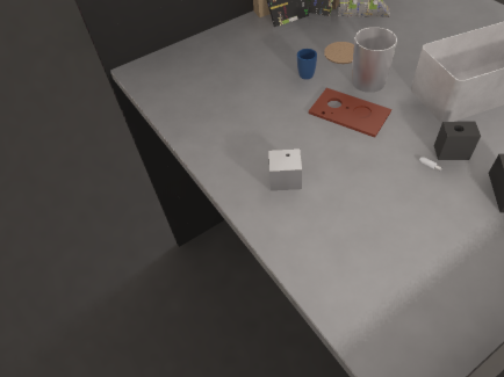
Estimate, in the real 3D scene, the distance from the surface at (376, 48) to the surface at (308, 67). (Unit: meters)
0.17
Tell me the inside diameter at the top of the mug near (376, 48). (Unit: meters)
0.09
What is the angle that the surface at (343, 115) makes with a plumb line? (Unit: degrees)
90
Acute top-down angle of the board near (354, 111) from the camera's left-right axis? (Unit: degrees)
32
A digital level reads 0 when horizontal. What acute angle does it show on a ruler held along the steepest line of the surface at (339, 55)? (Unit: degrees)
0
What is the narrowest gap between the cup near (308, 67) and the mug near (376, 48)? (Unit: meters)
0.09
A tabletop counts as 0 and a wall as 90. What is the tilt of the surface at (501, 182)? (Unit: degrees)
89
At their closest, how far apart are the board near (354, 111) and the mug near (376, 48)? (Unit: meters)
0.04
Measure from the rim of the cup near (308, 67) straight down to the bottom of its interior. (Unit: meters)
0.06
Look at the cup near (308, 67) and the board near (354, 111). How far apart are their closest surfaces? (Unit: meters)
0.06
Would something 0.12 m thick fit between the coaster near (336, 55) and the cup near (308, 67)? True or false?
false
